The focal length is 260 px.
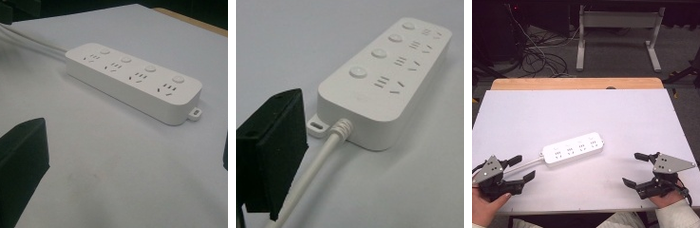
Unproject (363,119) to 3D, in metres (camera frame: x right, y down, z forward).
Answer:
(0.010, 0.004, 0.178)

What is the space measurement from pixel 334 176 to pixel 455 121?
123 millimetres

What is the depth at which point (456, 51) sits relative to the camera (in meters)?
0.334

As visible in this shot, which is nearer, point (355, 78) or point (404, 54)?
point (355, 78)

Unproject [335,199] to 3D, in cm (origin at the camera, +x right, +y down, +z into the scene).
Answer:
(-0.9, 5.3, 15.9)

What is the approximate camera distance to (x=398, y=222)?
149mm

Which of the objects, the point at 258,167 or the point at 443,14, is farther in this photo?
the point at 443,14

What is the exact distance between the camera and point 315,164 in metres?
0.158

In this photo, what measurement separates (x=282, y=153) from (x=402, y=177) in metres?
0.111

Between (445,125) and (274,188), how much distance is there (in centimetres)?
17.8

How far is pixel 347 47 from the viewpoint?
31.5cm

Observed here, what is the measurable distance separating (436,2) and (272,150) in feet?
1.657

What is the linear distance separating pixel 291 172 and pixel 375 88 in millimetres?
124

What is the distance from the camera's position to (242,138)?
0.072 m

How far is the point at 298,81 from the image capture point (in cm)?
25.3

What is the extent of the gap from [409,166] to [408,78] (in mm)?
78

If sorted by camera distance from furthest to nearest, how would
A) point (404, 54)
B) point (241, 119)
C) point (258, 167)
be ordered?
1. point (404, 54)
2. point (241, 119)
3. point (258, 167)

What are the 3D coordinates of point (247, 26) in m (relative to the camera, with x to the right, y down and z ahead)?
(-0.130, -0.112, 0.338)

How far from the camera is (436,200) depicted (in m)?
0.162

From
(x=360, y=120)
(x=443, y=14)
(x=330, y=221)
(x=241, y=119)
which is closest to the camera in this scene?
(x=330, y=221)

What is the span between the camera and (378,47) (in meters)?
0.256

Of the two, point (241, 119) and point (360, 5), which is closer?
point (241, 119)

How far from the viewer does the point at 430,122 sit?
0.220m
